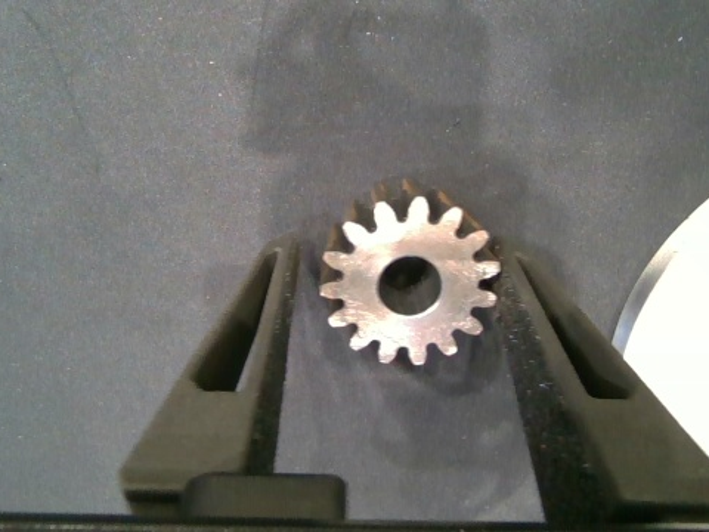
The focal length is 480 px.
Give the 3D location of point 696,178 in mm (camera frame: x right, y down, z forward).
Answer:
(91, -23, 127)

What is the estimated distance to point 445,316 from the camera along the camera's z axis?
0.392ft

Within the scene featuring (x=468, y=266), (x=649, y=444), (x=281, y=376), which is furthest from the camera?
(x=468, y=266)

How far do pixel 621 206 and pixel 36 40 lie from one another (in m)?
0.156

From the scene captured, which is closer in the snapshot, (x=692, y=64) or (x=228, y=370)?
(x=228, y=370)

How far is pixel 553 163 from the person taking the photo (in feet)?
0.413

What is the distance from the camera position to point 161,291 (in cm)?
13.9

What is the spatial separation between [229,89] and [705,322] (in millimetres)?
145

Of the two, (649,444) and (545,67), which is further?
(545,67)

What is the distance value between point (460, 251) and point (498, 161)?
0.095 ft

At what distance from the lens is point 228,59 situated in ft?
0.386

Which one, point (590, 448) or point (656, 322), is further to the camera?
point (656, 322)

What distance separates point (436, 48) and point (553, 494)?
3.92 inches

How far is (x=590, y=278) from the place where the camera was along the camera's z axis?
0.448ft

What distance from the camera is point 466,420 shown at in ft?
0.508

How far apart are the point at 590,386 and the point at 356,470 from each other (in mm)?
101

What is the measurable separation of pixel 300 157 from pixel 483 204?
0.050 metres

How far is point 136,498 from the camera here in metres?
0.063

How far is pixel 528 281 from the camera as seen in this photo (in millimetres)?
105

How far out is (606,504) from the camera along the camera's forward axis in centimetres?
6.3

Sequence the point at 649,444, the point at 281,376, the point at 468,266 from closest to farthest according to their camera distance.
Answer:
1. the point at 649,444
2. the point at 281,376
3. the point at 468,266

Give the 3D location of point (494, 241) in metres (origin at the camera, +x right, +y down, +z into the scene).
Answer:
(0.038, -0.007, 0.132)

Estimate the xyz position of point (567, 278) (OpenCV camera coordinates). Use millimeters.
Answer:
(61, 4, 137)
